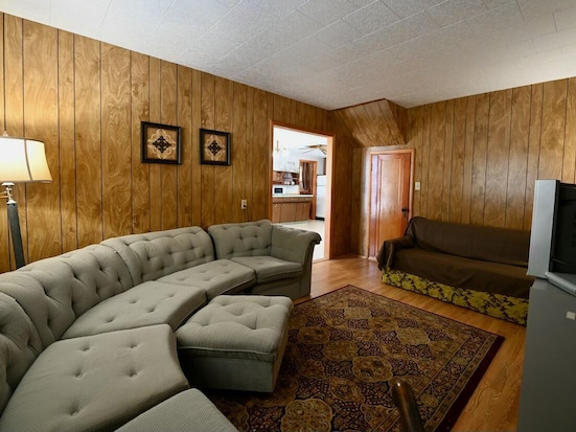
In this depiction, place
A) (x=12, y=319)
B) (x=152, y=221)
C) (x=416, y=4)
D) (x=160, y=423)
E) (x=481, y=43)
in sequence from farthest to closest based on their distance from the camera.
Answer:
1. (x=152, y=221)
2. (x=481, y=43)
3. (x=416, y=4)
4. (x=12, y=319)
5. (x=160, y=423)

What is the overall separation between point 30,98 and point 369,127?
4.14 meters

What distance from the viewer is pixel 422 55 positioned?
9.08 ft

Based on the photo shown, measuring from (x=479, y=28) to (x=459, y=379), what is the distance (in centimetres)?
263

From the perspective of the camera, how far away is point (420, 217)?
14.2 ft

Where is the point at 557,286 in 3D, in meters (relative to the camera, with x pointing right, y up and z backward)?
(1.16, -0.30, -1.23)

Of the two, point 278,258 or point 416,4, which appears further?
point 278,258

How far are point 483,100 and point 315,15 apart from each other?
114 inches

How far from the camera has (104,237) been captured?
2.80 m

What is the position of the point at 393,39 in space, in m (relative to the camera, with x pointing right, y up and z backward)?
(0.91, 1.52, -2.47)

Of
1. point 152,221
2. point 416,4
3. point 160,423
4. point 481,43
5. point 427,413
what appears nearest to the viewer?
point 160,423

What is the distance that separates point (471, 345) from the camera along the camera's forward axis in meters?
2.38

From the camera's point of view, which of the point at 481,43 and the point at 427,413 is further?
the point at 481,43

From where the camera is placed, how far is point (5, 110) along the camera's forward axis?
2247 mm

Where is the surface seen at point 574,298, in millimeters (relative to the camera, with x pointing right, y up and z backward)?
(1162, -335, -1156)

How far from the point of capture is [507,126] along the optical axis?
11.9 ft

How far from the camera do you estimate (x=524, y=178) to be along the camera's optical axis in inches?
139

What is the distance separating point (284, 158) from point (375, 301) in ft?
26.4

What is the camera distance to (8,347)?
127 centimetres

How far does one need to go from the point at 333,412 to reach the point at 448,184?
3.64m

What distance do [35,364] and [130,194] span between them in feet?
6.05

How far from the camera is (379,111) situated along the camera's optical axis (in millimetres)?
4301
